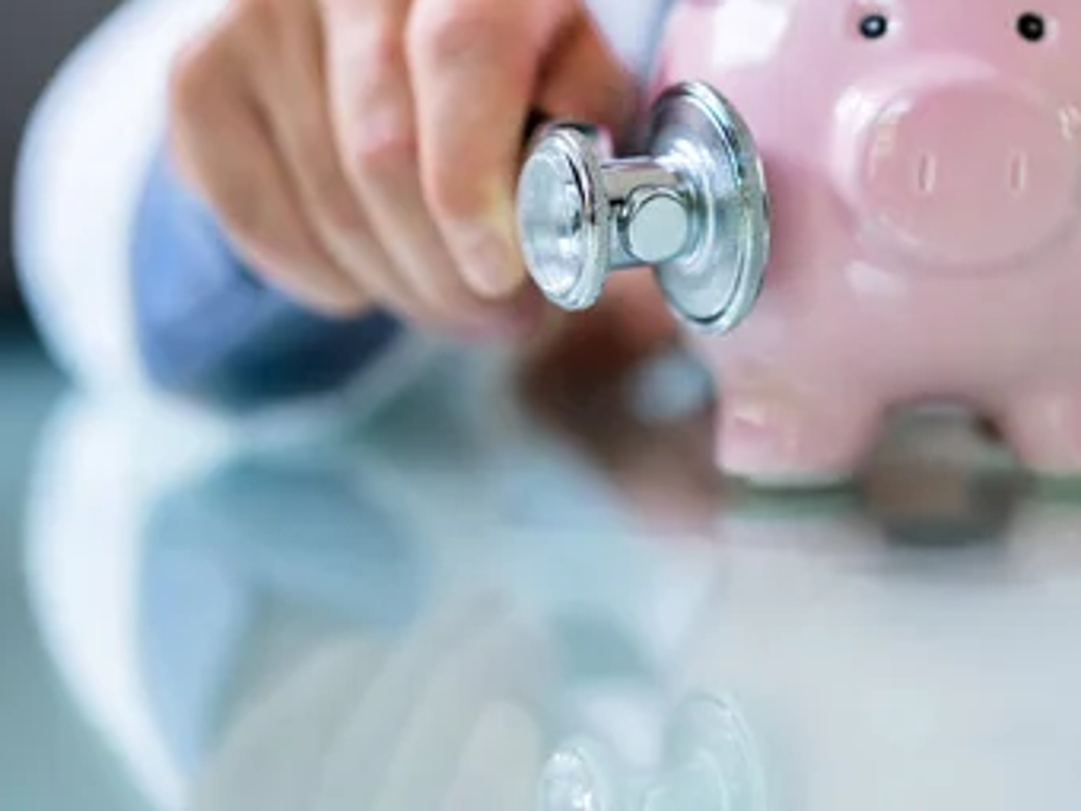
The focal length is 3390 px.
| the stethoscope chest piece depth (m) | 0.55 |
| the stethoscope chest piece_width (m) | 0.04 |
